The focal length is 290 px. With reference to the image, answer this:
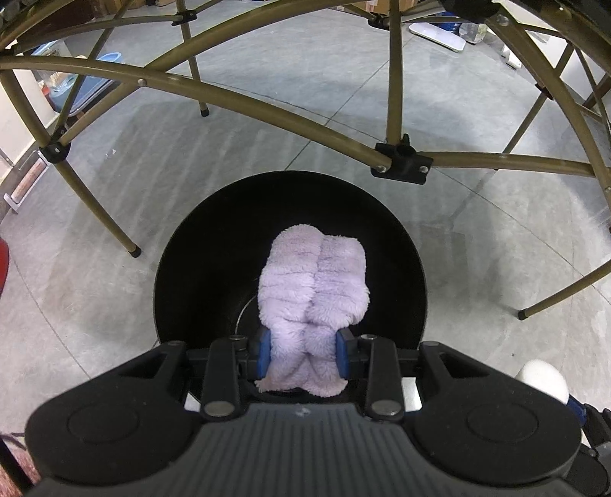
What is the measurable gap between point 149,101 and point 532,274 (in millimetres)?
1182

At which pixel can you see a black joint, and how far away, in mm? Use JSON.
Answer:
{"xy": [403, 159], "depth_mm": 206}

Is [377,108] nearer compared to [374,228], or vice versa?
[374,228]

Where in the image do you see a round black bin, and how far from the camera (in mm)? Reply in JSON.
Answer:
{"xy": [191, 275], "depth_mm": 260}

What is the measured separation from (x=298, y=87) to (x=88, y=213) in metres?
0.669

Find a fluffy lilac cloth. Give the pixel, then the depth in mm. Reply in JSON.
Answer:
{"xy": [313, 281], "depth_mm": 144}

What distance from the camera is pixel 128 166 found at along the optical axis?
59.8cm

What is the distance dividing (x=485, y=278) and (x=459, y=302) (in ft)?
0.306

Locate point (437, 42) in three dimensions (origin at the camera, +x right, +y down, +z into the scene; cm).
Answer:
(65.8, -106.4, 101.2)

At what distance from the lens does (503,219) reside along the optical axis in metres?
0.580

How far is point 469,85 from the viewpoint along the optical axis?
850 millimetres

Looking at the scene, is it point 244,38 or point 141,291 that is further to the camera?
point 244,38

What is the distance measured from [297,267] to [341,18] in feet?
4.980

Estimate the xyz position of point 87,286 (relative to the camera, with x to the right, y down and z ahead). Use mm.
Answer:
(-454, 64, 467)

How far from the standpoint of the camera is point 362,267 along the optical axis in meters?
0.153

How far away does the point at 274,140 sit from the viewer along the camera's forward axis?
2.081 feet

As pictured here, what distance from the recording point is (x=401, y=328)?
0.231 meters

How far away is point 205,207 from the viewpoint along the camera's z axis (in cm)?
23.6

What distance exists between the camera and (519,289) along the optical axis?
0.506m

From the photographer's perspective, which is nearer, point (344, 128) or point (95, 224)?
point (95, 224)
